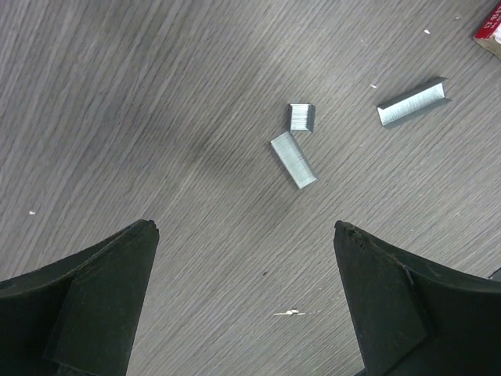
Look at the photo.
(1) How far in front of the end effector tip, along its axis, is the staples at (294,159)?
Solution: 4.4 cm
(2) The staples at (294,159), relative to the gripper: left side or right side?
Solution: right
